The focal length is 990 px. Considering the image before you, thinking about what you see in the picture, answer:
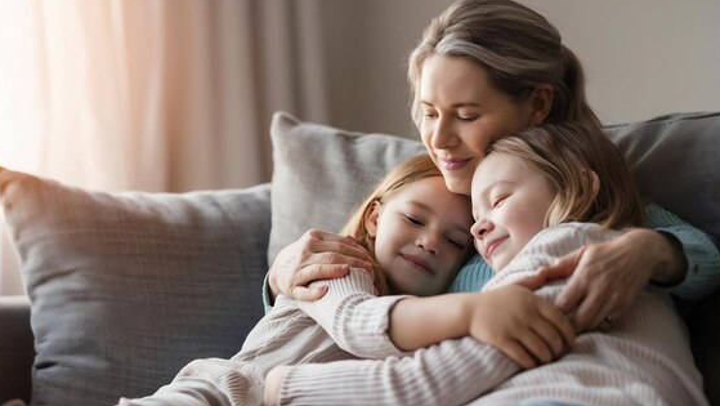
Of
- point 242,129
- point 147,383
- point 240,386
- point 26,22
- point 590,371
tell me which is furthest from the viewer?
point 242,129

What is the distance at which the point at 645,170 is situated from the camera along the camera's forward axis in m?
1.61

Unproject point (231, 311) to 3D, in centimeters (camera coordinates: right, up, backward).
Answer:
(-25, -21, -190)

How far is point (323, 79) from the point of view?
296 centimetres

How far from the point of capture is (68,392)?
69.0 inches

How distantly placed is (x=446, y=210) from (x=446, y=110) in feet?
0.53

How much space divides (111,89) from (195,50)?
0.98 ft

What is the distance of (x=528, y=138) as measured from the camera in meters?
1.47

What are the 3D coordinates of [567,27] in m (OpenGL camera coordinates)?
(0.53, 0.45, -2.52)

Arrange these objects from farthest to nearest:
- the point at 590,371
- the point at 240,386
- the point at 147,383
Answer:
the point at 147,383 > the point at 240,386 > the point at 590,371

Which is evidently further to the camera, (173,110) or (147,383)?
(173,110)

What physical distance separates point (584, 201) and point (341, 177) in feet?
2.21

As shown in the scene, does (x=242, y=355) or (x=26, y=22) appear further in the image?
(x=26, y=22)

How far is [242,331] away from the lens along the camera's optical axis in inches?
74.5

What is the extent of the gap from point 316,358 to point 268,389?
0.16 m

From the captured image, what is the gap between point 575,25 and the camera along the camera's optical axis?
98.9 inches

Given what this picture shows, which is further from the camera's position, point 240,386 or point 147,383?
point 147,383

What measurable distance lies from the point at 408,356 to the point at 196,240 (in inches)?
31.7

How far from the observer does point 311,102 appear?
2.95 m

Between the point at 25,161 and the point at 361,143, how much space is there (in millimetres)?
896

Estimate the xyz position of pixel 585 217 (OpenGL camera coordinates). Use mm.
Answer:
(317, -20, -1381)

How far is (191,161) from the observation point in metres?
2.73

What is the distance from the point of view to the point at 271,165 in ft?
9.66
